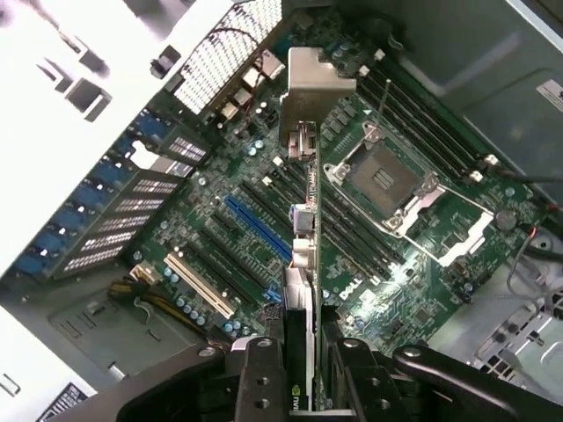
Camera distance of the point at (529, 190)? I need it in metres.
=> The camera is 0.33 m from the point at (529, 190).
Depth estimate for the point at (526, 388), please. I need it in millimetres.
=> That's 296 mm.
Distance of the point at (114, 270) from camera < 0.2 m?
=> no
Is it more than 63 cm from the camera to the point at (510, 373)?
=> no
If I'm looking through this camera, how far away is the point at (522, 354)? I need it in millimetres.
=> 260 mm.
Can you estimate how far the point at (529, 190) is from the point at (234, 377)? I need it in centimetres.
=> I get 35 cm.
